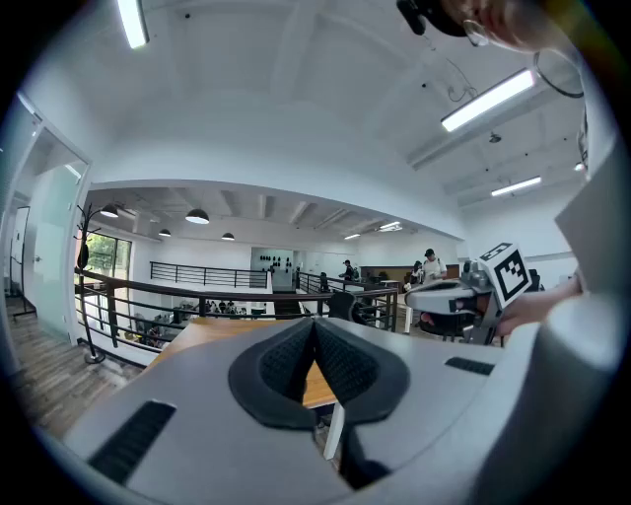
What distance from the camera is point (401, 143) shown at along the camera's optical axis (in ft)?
7.762

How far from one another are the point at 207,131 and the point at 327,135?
1.719m

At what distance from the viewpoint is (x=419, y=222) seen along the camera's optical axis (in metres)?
2.494

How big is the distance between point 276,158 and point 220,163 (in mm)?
671

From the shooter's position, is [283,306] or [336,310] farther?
[283,306]

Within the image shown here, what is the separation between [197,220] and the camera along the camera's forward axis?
8.739 ft

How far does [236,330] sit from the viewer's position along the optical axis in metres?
1.012

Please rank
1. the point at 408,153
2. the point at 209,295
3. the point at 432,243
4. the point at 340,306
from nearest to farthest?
the point at 340,306 < the point at 209,295 < the point at 408,153 < the point at 432,243

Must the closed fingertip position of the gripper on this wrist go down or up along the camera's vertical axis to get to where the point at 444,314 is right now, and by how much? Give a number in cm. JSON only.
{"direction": "down", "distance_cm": 4.6}

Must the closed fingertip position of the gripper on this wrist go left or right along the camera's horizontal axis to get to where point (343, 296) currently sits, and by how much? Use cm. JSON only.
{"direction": "right", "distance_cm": 20.5}

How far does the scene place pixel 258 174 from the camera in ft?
5.059

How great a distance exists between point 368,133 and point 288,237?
5074 mm

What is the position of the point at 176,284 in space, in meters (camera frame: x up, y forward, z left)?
(-1.550, 4.778, 5.664)

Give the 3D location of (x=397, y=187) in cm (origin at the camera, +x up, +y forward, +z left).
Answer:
(110.3, 242.6, -156.2)

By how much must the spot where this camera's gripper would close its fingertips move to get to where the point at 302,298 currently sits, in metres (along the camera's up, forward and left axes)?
(-0.519, 1.495, 0.134)

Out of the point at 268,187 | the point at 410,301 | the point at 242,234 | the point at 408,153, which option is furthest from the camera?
the point at 242,234

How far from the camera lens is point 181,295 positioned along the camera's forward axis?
46.20 inches

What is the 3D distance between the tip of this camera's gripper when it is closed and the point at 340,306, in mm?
949

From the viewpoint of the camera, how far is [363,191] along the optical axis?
208.1 centimetres

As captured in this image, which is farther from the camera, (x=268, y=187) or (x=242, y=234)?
(x=242, y=234)

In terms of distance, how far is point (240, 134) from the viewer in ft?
4.949

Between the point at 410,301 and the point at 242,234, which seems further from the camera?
the point at 242,234

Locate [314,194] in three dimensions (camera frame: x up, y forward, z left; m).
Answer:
(0.646, 1.761, -0.007)

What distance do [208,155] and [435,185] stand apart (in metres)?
4.720

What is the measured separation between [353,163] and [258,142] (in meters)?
1.419

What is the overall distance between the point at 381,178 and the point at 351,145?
2.447 feet

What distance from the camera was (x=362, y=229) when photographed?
583.7 centimetres
